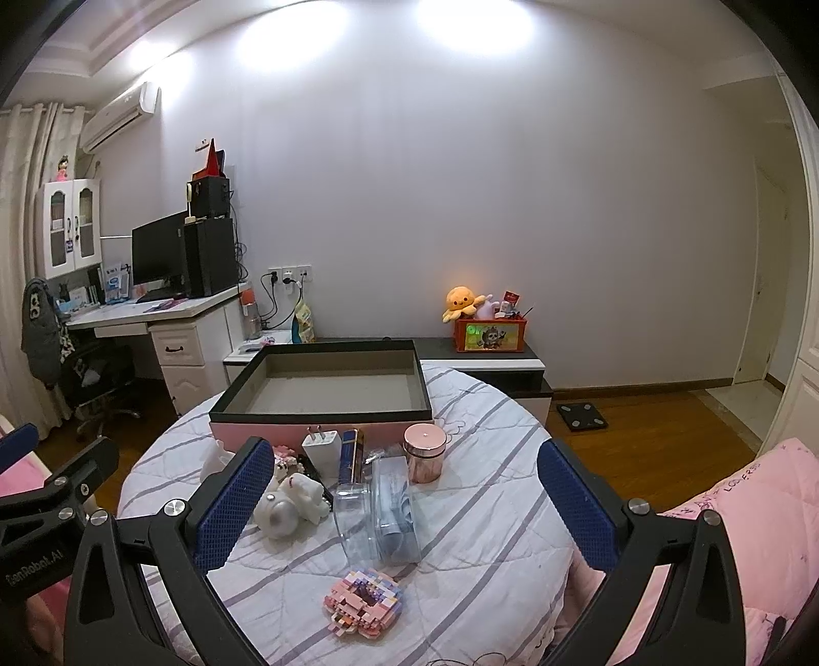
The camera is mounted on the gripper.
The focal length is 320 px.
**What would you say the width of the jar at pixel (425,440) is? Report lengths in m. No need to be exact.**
0.04 m

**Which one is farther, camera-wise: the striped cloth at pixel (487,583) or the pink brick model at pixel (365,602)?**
the striped cloth

